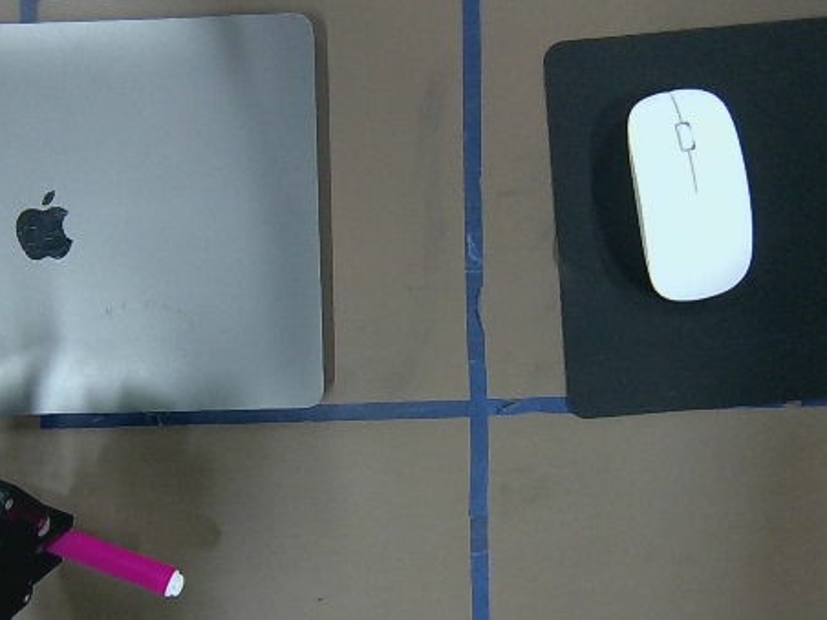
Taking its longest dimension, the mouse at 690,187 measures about 11.2 centimetres.
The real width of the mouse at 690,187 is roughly 5.9 centimetres.
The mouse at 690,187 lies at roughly 44.7 centimetres from the camera.
